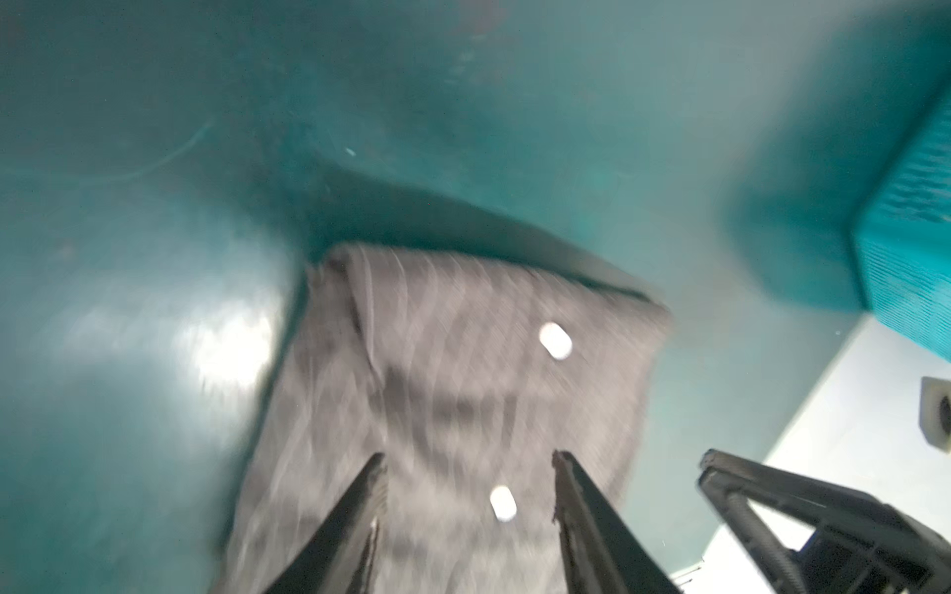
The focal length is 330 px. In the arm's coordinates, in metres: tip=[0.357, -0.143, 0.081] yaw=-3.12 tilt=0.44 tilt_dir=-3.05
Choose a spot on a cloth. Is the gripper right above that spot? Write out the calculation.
Cloth: at (421, 374)
Spot straight below the gripper: (412, 367)
Offset right in the picture ~ 0.004 m
Offset up in the picture ~ -0.004 m
Picture right, in the arm's axes = (cos(yaw), sin(yaw)) = (cos(-3.12), sin(-3.12)) = (-1.000, -0.022)
Picture up, in the arm's axes = (-sin(yaw), cos(yaw)) = (0.022, -1.000)
Move = offset right * picture right + offset up * picture up = 0.004 * (-1.000, -0.022) + (-0.004) * (0.022, -1.000) = (-0.004, 0.004) m
Goal = tip + move = (0.357, -0.143) + (-0.004, 0.004) = (0.353, -0.139) m
Length of the move = sqrt((-0.004)**2 + 0.004**2) = 0.006 m
Lined up (within 0.02 m)? 0.006 < 0.02, so yes
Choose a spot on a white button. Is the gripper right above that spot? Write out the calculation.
White button: at (556, 341)
Spot straight below the gripper: (412, 367)
Offset right in the picture ~ 0.073 m
Offset up in the picture ~ -0.006 m, after correcting for the viewing angle (in raw pixels, the point is above the landing spot)
Picture right, in the arm's axes = (cos(yaw), sin(yaw)) = (cos(-3.12), sin(-3.12)) = (-1.000, -0.022)
Picture up, in the arm's axes = (-sin(yaw), cos(yaw)) = (0.022, -1.000)
Move = offset right * picture right + offset up * picture up = 0.073 * (-1.000, -0.022) + (-0.006) * (0.022, -1.000) = (-0.073, 0.004) m
Goal = tip + move = (0.357, -0.143) + (-0.073, 0.004) = (0.284, -0.139) m
Length of the move = sqrt((-0.073)**2 + 0.004**2) = 0.073 m
Lined up (within 0.02 m)? 0.073 >= 0.02, so no
